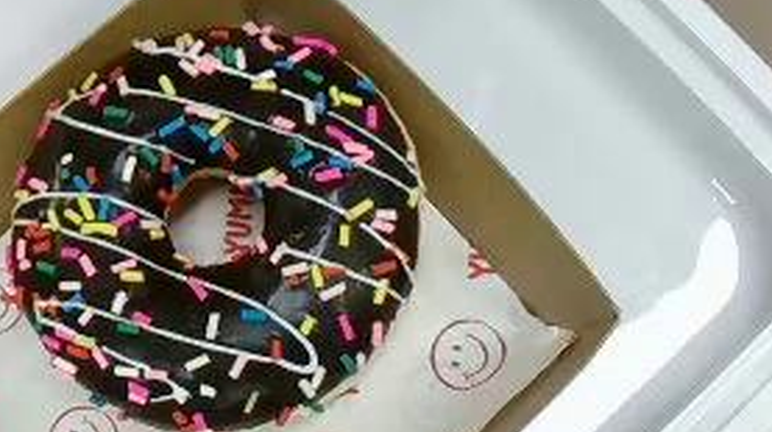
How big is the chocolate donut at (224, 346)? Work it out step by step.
Real size ≈ 9.2 cm
Opposite edges: (9, 263), (419, 198)
Apparent size = √((419 - 9)² + (263 - 198)²) = 415 px
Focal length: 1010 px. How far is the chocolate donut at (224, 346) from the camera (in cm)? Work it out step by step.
Depth = focal length · real size / apparent size = 1010 · 9.2 / 415 = 22.4 cm
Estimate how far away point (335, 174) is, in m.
0.21
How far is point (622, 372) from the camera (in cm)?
22.1
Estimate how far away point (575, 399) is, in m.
0.22
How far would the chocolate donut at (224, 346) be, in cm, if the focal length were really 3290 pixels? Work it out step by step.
Depth = focal length · real size / apparent size = 3290 · 9.2 / 415 = 72.9 cm
